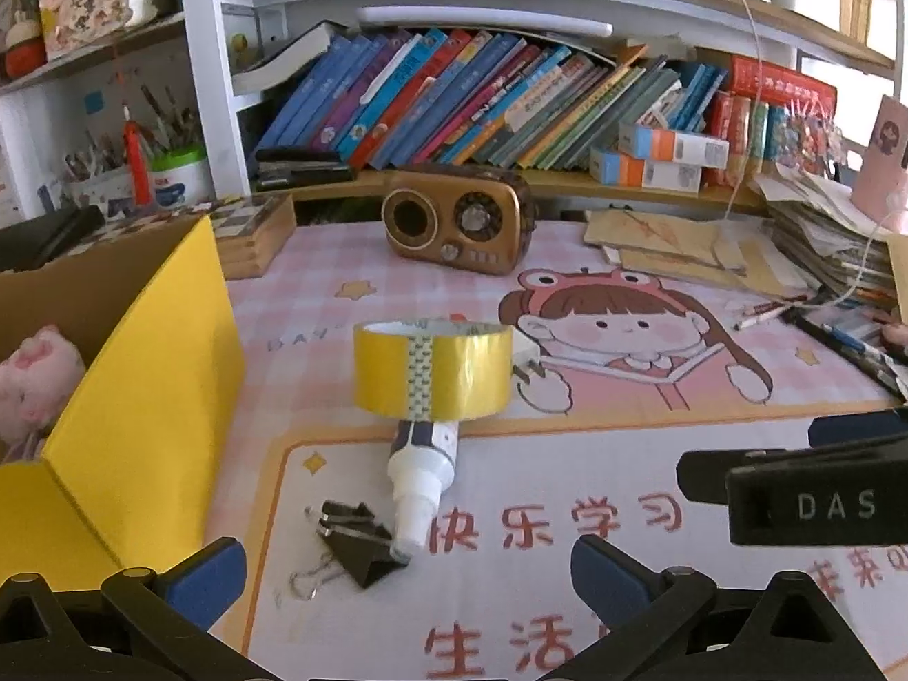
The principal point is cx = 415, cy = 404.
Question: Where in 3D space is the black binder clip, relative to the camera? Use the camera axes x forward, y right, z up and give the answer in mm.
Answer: [221, -24, -55]

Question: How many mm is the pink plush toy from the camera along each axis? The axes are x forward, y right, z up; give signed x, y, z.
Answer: [236, -220, 20]

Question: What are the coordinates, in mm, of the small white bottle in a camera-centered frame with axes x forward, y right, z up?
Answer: [234, 4, -27]

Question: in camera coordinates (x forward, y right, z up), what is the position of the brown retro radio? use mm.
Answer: [427, 39, 168]

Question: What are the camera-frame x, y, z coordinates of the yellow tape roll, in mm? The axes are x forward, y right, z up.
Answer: [246, 10, 22]

